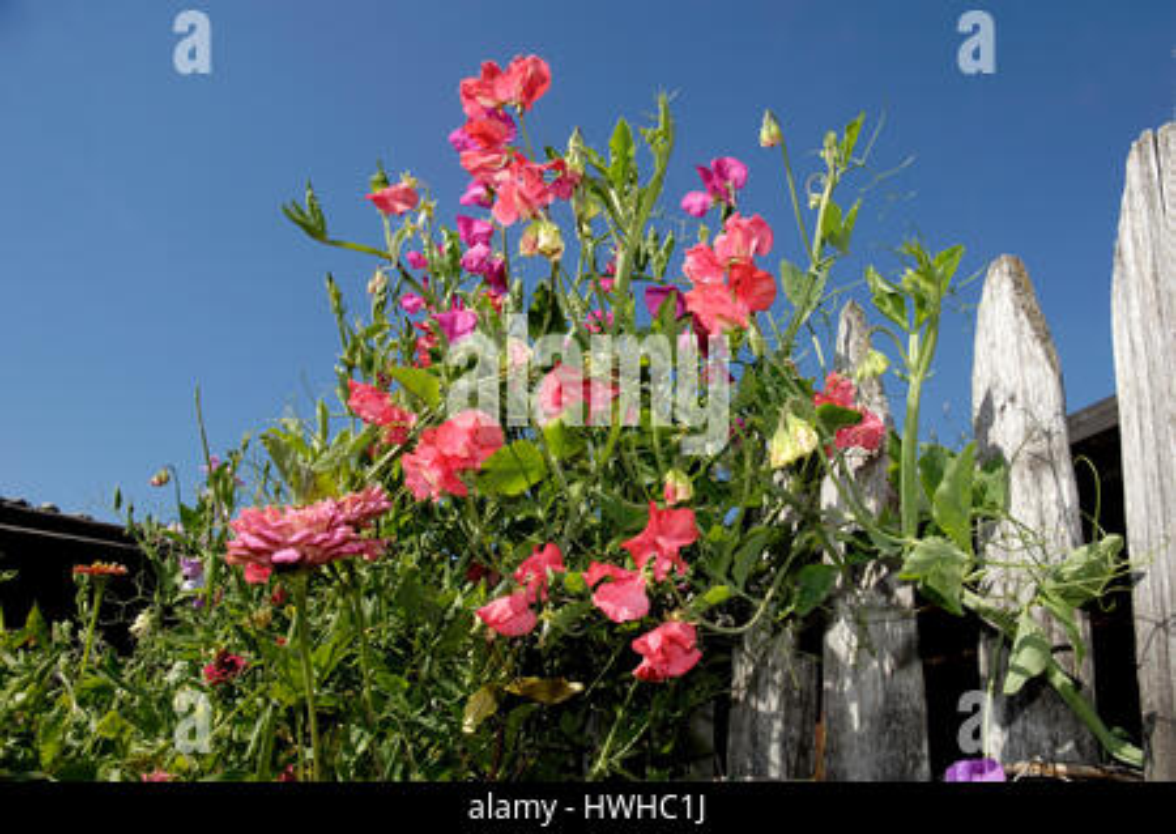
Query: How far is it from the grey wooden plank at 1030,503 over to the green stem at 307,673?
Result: approx 52.2 centimetres
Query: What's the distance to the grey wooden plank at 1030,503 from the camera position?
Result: 99.6 centimetres or so.
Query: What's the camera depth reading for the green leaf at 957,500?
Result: 90.6 centimetres, roughly.
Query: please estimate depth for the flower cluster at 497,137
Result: Around 92.6 centimetres.
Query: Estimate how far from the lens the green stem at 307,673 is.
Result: 79.7 centimetres.
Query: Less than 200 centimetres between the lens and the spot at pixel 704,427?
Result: Yes.
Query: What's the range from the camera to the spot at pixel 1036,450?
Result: 100.6 centimetres or so.
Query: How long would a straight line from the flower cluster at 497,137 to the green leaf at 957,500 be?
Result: Around 38.3 centimetres, point to point.
